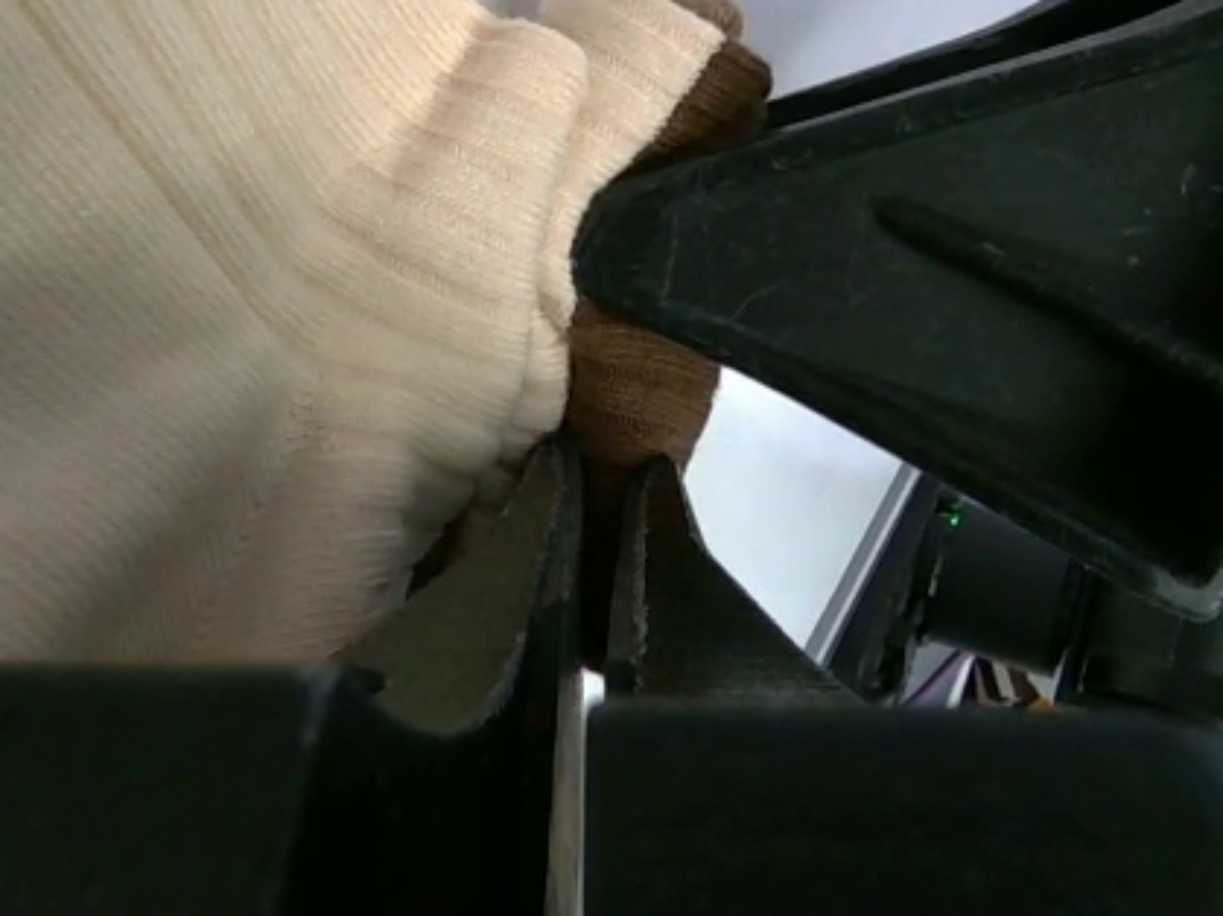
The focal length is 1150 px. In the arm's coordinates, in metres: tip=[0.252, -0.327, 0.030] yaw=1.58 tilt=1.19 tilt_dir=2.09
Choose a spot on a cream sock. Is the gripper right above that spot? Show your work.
Cream sock: pixel (156, 208)
Spot straight below the gripper: (615, 475)
Offset right in the picture ≈ -0.050 m
Offset up in the picture ≈ 0.047 m
Picture right, in the arm's axes = (cos(yaw), sin(yaw)) = (cos(1.58), sin(1.58)) = (-0.009, 1.000)
Picture up, in the arm's axes = (-sin(yaw), cos(yaw)) = (-1.000, -0.009)
Move = offset right × picture right + offset up × picture up = -0.050 × (-0.009, 1.000) + 0.047 × (-1.000, -0.009) = (-0.047, -0.050) m
Goal = tip + move = (0.252, -0.327) + (-0.047, -0.050) = (0.205, -0.377) m
Length of the move = √((-0.047)² + (-0.050)²) = 0.069 m
Lined up (within 0.02 m)? 0.069 ≥ 0.02, so no
